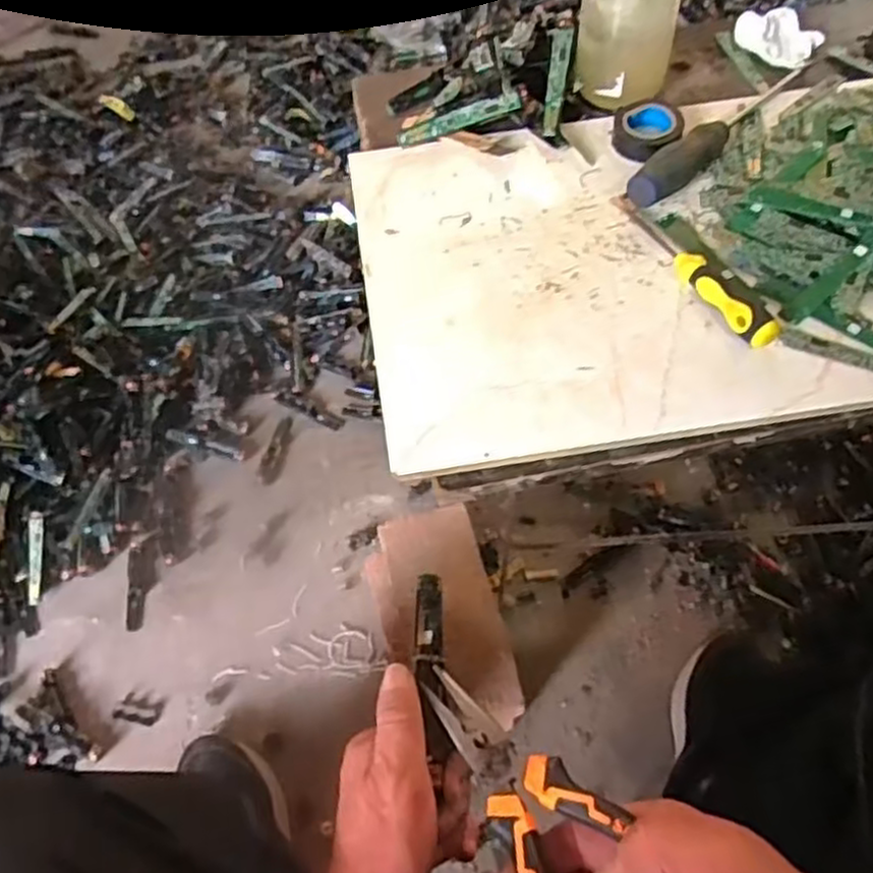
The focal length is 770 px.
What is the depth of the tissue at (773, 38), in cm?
64.3
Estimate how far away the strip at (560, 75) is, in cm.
59.7
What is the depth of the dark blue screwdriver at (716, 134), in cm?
56.2
